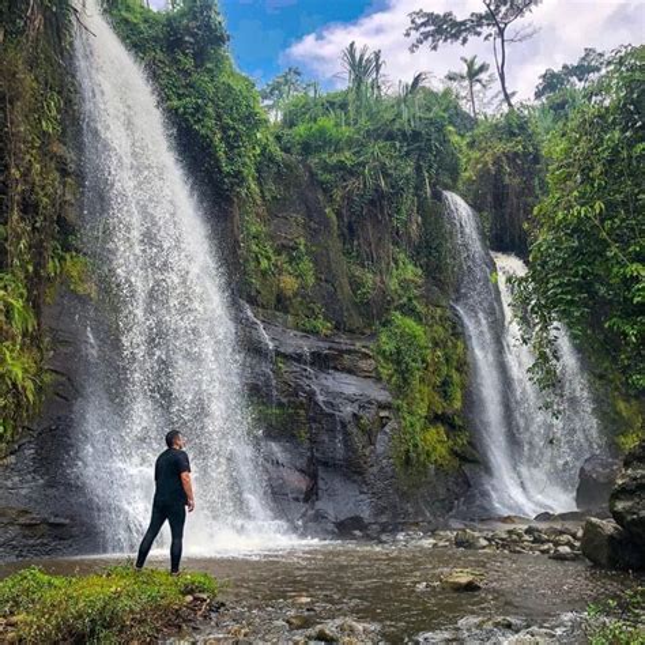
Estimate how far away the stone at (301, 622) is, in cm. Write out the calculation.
Opposite edges: (286, 622), (314, 618)
Physical size: about 26.4 cm
Size in pixels = sqrt((314 - 286)^2 + (622 - 618)^2) = 28 px
Focal length: about 650 px
Depth = focal length * physical size / size in pixels = 650 * 26.4 / 28 = 612.9 cm
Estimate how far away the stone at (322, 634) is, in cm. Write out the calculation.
Opposite edges: (310, 636), (337, 641)
Physical size: about 23.7 cm
Size in pixels = sqrt((337 - 310)^2 + (641 - 636)^2) = 27 px
Depth = focal length * physical size / size in pixels = 650 * 23.7 / 27 = 570.6 cm
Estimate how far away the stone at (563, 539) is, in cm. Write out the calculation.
Opposite edges: (555, 539), (575, 542)
Physical size: about 34.7 cm
Size in pixels = sqrt((575 - 555)^2 + (542 - 539)^2) = 20 px
Depth = focal length * physical size / size in pixels = 650 * 34.7 / 20 = 1127.8 cm
